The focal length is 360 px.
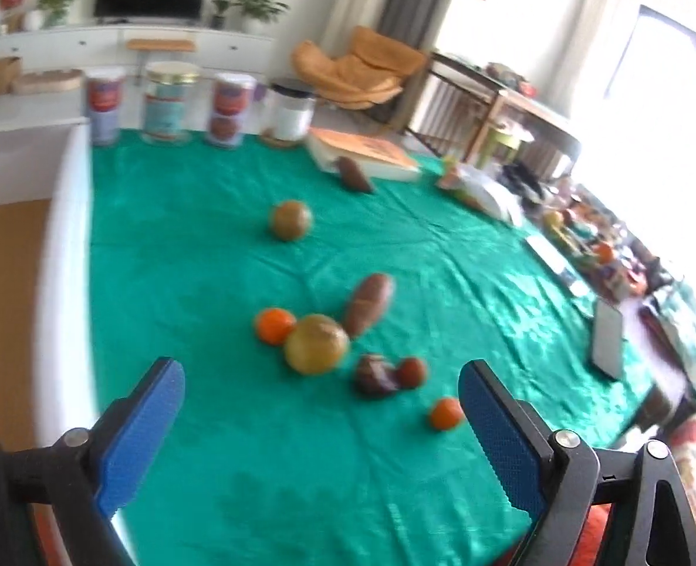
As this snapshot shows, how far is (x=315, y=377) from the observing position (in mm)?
311

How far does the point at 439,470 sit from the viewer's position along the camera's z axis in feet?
0.916

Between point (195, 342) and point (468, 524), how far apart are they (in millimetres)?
286

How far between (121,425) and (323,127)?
2.345 meters

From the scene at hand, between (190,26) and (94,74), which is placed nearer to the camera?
(94,74)

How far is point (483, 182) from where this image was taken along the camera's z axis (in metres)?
0.700

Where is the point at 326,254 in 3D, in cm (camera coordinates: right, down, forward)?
(-2.6, -3.4, 43.7)

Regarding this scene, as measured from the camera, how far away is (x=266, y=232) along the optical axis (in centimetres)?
42.8

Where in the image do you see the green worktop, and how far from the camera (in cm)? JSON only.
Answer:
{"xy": [266, 460], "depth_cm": 24.2}

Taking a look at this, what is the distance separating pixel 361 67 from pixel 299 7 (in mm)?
941

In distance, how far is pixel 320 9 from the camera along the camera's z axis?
2.360 metres

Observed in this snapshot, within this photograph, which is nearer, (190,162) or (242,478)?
(242,478)

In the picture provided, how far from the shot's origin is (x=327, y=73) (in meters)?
1.989

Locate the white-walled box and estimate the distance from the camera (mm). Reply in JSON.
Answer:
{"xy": [69, 249], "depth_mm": 206}

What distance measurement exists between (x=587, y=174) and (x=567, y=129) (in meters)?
0.771

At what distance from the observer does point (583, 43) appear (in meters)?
2.279

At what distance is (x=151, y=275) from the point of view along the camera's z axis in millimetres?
320

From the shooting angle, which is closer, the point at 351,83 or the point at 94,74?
the point at 94,74

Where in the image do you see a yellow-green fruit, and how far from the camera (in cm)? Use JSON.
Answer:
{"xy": [317, 353], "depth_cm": 28.7}

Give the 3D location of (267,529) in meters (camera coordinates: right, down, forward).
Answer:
(-0.052, 0.172, 0.204)

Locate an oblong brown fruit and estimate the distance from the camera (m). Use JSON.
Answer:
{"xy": [370, 303], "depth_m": 0.354}
